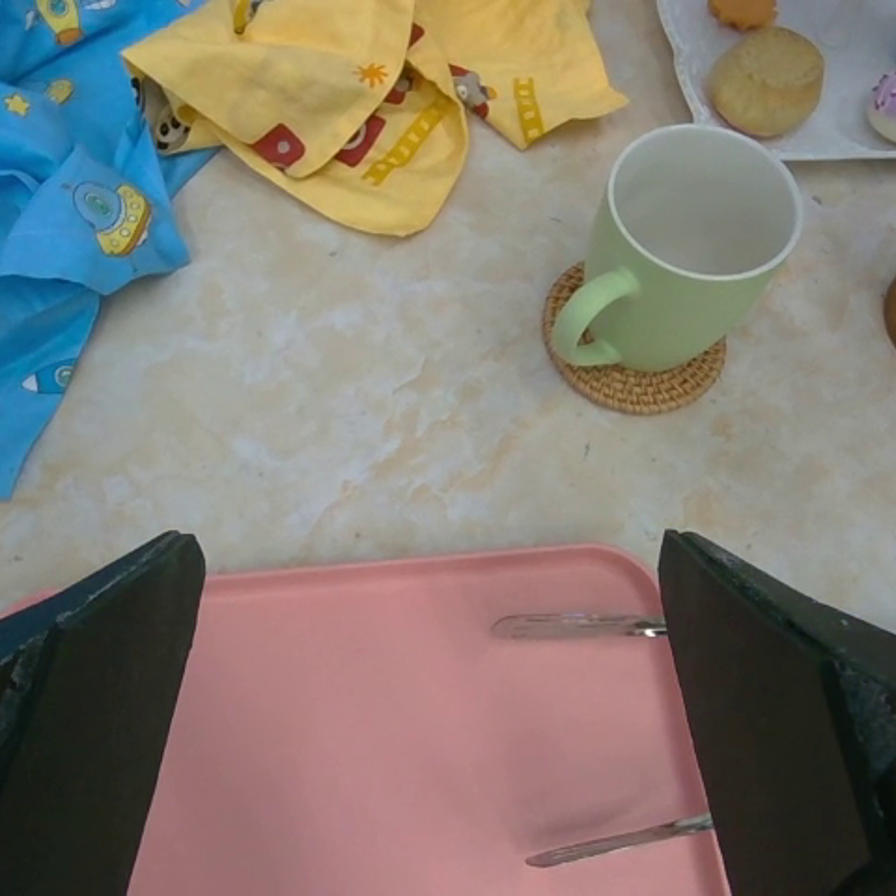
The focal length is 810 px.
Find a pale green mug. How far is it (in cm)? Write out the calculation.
Location: (702, 215)
Edge pixels: (642, 370), (732, 131)
Size in pixels = sqrt((732 - 642)^2 + (370 - 131)^2) = 255 px
True size ≈ 11.4 cm
Distance = focal length * true size / size in pixels = 810 * 11.4 / 255 = 36.2 cm
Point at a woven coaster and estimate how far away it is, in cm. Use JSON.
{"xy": [626, 391], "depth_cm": 41.4}
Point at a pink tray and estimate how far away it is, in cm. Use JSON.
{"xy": [400, 747], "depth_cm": 34.4}
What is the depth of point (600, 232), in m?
0.345
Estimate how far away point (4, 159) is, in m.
0.398
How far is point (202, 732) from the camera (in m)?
0.344
